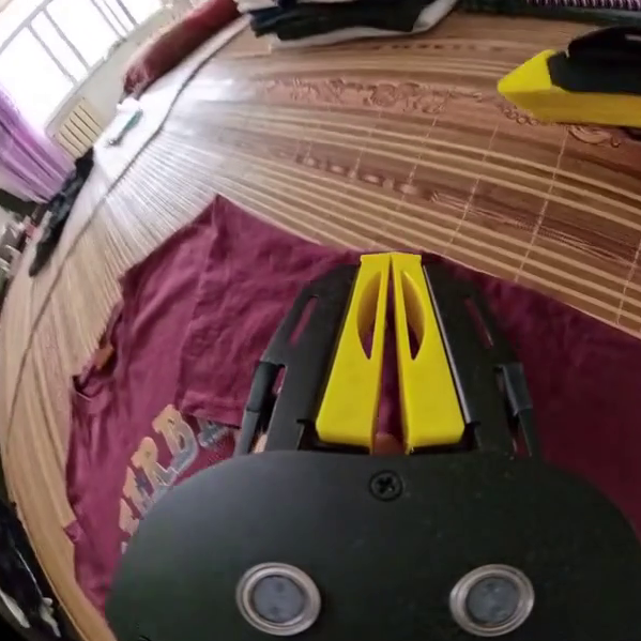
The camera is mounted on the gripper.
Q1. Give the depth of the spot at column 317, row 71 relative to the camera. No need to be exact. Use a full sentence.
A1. As far as I can tell, the spot at column 317, row 71 is 14 in from the camera.

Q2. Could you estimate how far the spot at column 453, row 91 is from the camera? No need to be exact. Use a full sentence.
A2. Relative to the camera, the spot at column 453, row 91 sits at a depth of 9 in.

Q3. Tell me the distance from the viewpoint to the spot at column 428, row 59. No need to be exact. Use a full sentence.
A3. Along the camera's viewing axis, the spot at column 428, row 59 is 10 in out.

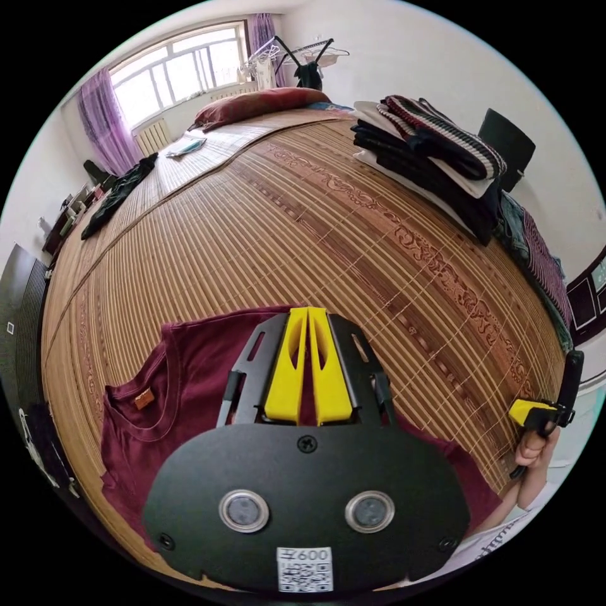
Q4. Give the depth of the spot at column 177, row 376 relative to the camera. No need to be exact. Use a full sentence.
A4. As far as I can tell, the spot at column 177, row 376 is 8 in from the camera.

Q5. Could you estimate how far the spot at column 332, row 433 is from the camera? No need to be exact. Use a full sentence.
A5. Relative to the camera, the spot at column 332, row 433 sits at a depth of 2 in.

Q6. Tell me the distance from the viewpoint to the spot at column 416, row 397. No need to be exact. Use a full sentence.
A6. Along the camera's viewing axis, the spot at column 416, row 397 is 8 in out.

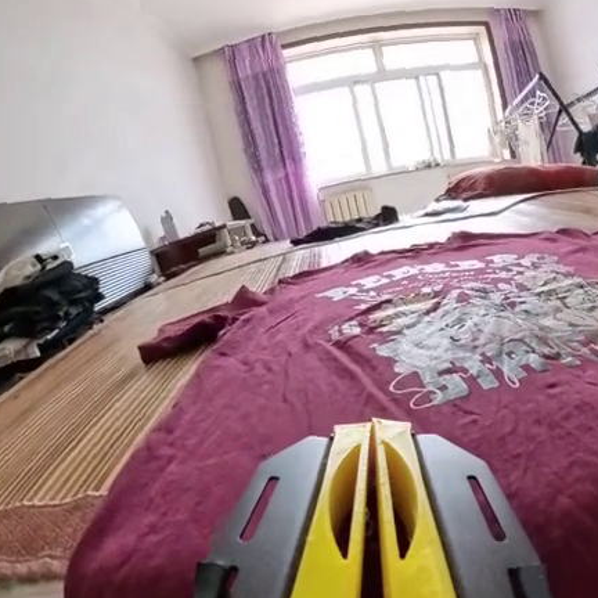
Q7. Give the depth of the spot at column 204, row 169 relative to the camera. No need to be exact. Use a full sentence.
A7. As far as I can tell, the spot at column 204, row 169 is 169 in from the camera.

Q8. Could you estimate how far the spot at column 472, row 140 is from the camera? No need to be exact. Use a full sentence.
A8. Relative to the camera, the spot at column 472, row 140 sits at a depth of 175 in.

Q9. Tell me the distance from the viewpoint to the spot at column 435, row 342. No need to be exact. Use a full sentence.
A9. Along the camera's viewing axis, the spot at column 435, row 342 is 13 in out.

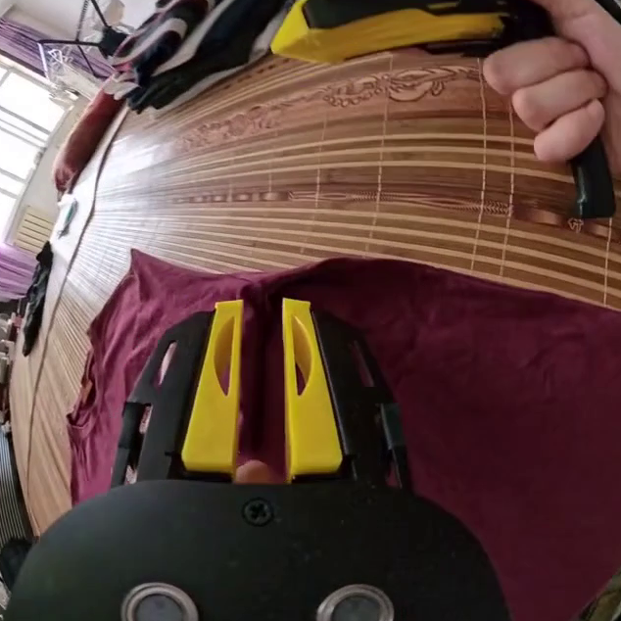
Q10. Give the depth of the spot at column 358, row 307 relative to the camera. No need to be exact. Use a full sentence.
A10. As far as I can tell, the spot at column 358, row 307 is 8 in from the camera.

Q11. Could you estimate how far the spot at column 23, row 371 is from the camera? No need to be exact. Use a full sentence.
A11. Relative to the camera, the spot at column 23, row 371 sits at a depth of 33 in.

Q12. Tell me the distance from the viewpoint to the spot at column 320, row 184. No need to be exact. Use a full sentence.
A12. Along the camera's viewing axis, the spot at column 320, row 184 is 10 in out.

